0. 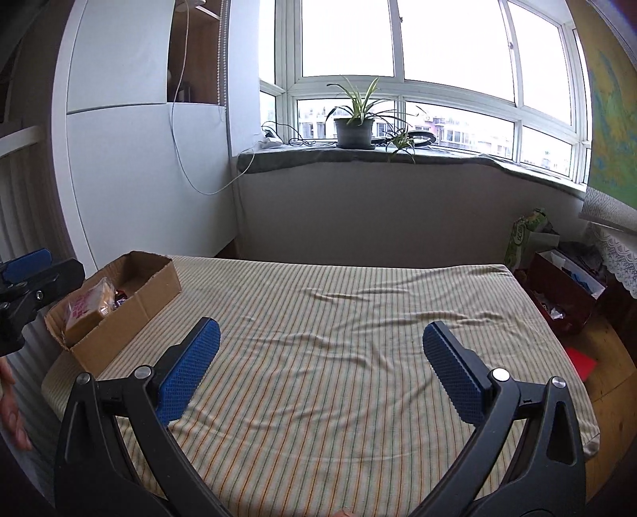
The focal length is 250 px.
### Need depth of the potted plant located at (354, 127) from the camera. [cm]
77.0cm

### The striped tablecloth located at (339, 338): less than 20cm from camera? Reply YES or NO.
NO

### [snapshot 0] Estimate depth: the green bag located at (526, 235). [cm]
65.4cm

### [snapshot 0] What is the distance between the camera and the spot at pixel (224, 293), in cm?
39.4cm

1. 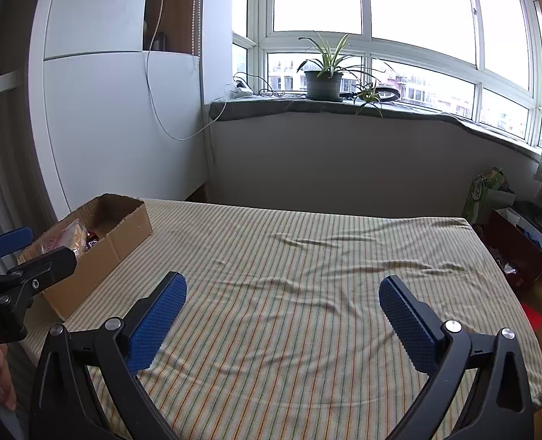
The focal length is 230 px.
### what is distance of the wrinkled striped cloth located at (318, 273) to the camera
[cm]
31.5cm

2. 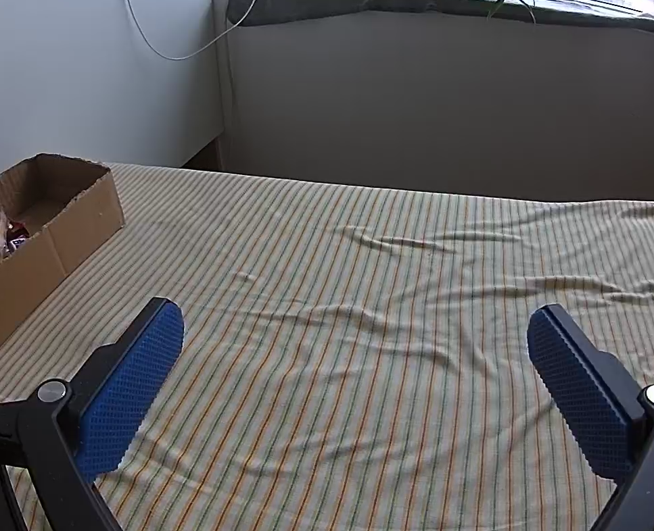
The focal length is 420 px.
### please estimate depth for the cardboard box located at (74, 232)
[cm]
33.3cm

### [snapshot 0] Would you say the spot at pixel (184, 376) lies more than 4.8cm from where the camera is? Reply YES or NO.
YES

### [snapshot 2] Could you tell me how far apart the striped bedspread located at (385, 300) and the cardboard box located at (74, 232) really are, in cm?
28.2cm

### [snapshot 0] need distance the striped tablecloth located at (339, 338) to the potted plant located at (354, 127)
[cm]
72.1cm

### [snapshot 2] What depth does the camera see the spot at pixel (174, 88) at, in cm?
69.9cm

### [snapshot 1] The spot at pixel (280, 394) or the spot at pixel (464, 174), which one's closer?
the spot at pixel (280, 394)

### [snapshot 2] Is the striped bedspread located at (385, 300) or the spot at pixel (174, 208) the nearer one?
the striped bedspread located at (385, 300)

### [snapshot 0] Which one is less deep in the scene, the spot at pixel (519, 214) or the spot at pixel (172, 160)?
the spot at pixel (172, 160)

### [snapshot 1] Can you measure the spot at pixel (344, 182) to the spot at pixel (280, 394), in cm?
74.2cm

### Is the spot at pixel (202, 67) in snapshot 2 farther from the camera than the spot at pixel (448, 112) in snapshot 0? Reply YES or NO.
NO

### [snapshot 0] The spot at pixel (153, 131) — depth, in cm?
45.0cm

